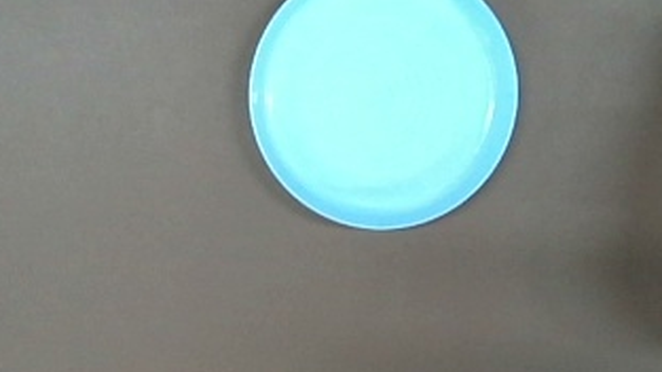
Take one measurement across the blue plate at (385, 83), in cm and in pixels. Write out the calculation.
Physical span ≈ 18.6 cm
Edge pixels: (250, 94), (517, 94)
Span in pixels = 517 - 250 = 267 px
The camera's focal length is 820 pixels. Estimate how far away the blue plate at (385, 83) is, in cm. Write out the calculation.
Distance from the camera = focal length · physical span / span in pixels = 820 · 18.6 / 267 = 57.1 cm
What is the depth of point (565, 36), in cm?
58.2
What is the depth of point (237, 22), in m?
0.578
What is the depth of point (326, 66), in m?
0.575
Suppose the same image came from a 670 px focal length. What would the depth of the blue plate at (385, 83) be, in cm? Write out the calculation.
Distance from the camera = focal length · physical span / span in pixels = 670 · 18.6 / 267 = 46.7 cm
